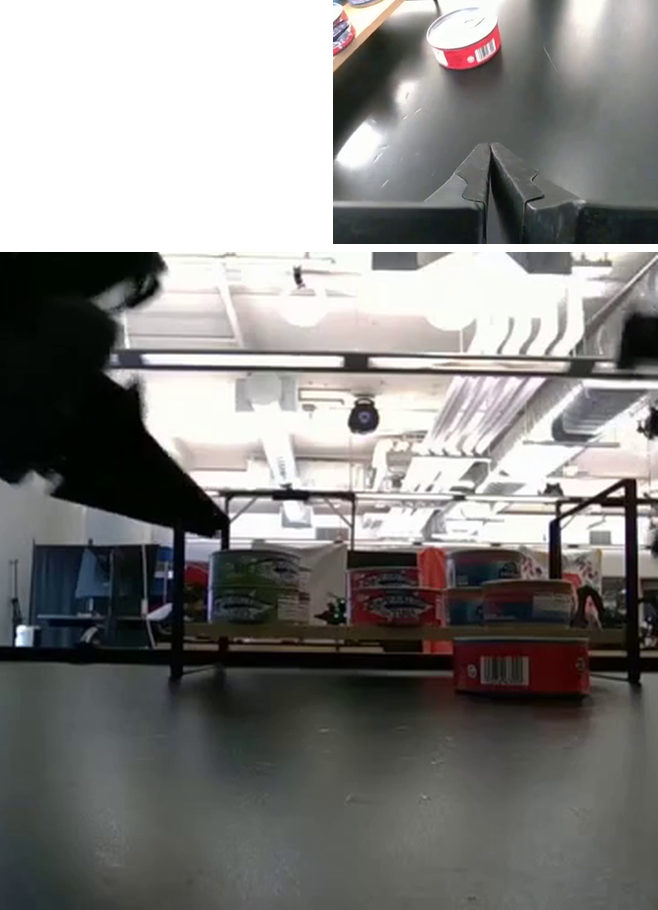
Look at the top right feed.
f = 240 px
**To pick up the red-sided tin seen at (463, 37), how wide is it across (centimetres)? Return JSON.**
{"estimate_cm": 7.8}

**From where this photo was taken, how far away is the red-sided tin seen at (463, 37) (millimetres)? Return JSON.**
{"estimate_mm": 263}

